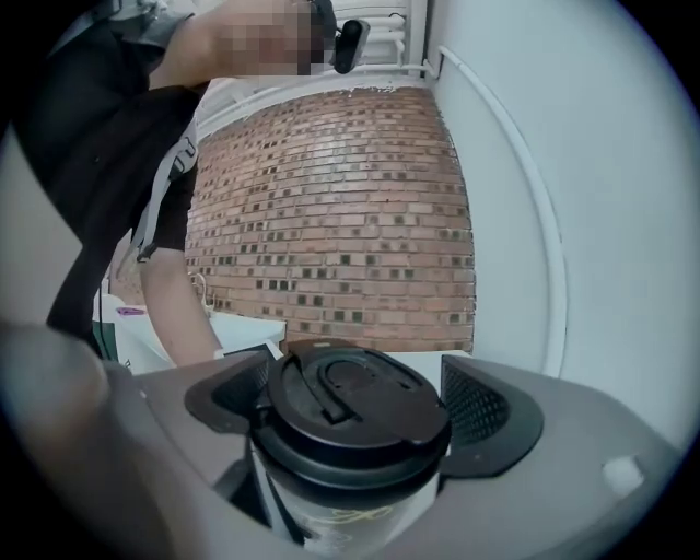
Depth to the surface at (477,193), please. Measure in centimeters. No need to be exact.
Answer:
Roughly 56 centimeters.
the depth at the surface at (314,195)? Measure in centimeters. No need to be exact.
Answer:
Roughly 75 centimeters.
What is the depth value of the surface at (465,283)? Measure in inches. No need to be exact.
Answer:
Roughly 25 inches.
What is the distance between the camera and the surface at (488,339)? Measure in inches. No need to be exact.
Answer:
Roughly 20 inches.
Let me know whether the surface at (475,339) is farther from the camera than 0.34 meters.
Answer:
Yes.
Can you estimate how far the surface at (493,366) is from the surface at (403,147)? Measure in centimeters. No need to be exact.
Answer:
Roughly 99 centimeters.
